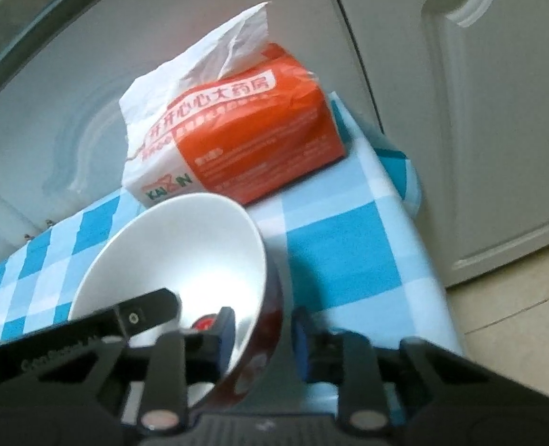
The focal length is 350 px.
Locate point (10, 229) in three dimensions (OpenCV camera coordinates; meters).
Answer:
(-0.336, 0.006, 0.359)

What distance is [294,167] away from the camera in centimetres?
21.4

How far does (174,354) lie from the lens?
7.9 cm

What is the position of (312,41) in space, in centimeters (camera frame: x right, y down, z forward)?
(3.0, -14.1, 24.8)

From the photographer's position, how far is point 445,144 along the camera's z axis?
1.117 ft

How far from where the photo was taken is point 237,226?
0.14 m

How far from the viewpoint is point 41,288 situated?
0.29 metres

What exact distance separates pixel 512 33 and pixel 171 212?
33.0 centimetres

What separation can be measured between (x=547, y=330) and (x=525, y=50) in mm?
571

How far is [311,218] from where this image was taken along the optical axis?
0.21 m

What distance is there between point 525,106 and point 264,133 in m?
0.32

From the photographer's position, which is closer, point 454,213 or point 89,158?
point 89,158

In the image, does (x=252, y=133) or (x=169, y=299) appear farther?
(x=252, y=133)

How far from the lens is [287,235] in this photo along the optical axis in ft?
0.67

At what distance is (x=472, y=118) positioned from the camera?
0.32 m

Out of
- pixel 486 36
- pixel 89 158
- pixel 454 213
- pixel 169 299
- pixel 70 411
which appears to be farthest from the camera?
pixel 454 213

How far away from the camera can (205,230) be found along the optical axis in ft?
0.53

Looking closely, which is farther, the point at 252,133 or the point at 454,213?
the point at 454,213

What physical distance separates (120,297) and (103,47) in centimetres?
19.2

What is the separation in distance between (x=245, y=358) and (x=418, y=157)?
1.046 ft

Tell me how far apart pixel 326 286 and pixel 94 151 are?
0.25 m

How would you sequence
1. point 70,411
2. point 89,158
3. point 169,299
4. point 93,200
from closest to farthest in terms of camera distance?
point 70,411, point 169,299, point 89,158, point 93,200

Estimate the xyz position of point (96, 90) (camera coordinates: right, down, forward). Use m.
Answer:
(-0.148, -0.111, 0.253)
